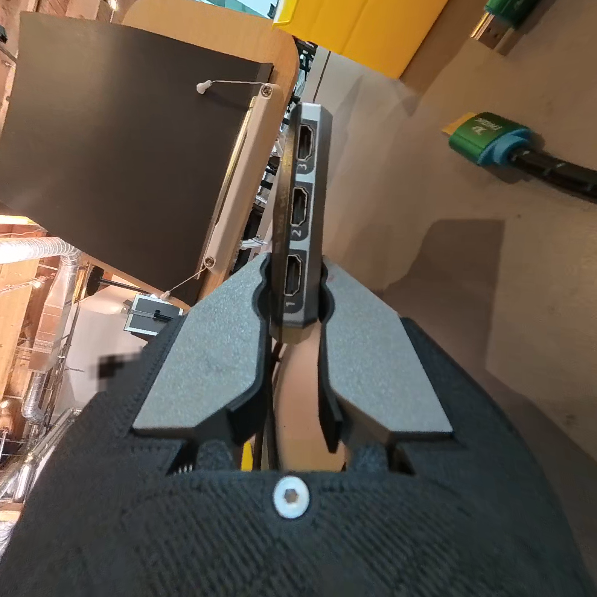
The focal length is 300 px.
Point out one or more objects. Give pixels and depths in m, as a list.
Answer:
- grey three-port switch (301, 213): 0.115 m

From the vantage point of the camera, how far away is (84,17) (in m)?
3.971

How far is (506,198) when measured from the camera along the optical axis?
0.391ft

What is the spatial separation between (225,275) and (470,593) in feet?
1.150

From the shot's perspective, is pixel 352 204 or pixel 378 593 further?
pixel 352 204

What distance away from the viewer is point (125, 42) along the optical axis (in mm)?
359

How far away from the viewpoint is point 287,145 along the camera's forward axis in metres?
0.120

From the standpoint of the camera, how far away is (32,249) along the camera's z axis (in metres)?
3.414

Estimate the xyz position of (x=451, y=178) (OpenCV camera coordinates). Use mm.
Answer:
(76, -61, 150)

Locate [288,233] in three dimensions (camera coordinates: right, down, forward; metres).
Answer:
(-0.004, -0.025, 0.111)

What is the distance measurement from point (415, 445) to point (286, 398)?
217 mm

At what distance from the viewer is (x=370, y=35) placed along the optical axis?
20.5cm

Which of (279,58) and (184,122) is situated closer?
(279,58)

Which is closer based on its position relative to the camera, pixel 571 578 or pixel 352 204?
pixel 571 578

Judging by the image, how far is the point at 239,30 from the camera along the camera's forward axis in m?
0.318

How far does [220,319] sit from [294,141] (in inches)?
2.95

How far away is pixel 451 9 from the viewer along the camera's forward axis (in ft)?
0.626

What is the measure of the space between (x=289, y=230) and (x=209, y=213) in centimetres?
27.2
